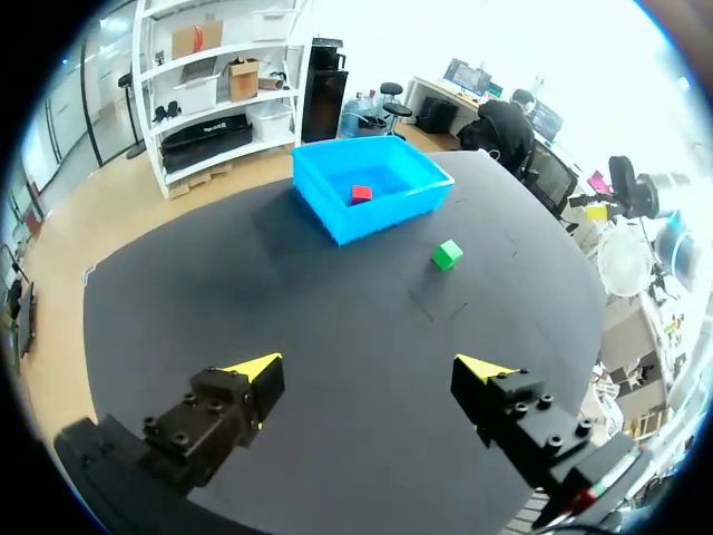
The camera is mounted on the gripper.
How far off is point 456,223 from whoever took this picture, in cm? Maybe 41.0 centimetres.
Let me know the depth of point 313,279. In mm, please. The camera is 287 millimetres from point 313,279.
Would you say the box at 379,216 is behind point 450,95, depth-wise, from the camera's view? No.
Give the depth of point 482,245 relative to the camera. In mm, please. That's 395 millimetres.
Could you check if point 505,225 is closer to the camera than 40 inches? Yes.
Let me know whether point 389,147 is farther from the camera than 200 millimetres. Yes.
